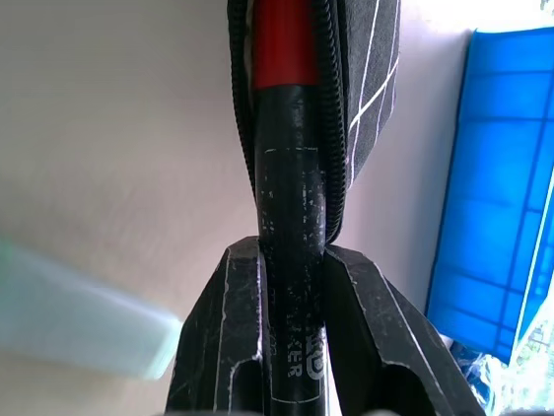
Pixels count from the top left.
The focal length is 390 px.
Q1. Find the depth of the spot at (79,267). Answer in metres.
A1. Roughly 0.12 meters

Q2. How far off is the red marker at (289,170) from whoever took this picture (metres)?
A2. Roughly 0.09 meters

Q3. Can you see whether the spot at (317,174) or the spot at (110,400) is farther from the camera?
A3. The spot at (110,400)

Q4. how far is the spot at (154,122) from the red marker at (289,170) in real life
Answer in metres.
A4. Roughly 0.07 meters

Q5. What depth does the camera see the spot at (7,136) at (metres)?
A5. Roughly 0.10 meters

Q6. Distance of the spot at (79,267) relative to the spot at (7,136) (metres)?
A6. Roughly 0.04 meters

